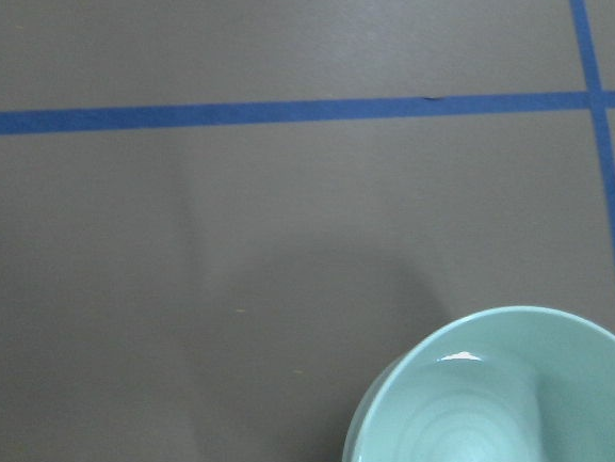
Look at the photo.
In this picture, how far from the camera is the point at [22, 364] in centimetres? 19.6 cm
Is the point at [73, 279] less than 10 cm from the camera? Return a boolean. False
Q: distance between the point at [476, 118] and the point at [88, 356] in centimetres? 21.1 cm
